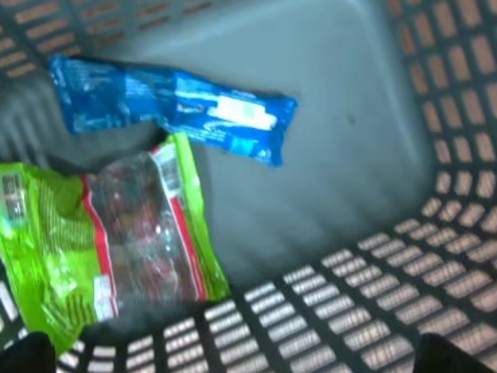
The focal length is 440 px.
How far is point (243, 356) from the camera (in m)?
0.290
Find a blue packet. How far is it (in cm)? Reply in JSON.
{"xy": [116, 94], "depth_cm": 32.8}
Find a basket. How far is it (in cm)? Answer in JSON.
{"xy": [449, 220], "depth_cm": 35.5}
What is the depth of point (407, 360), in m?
0.229
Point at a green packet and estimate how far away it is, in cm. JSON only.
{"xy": [101, 234], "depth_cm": 32.3}
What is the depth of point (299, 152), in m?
0.387
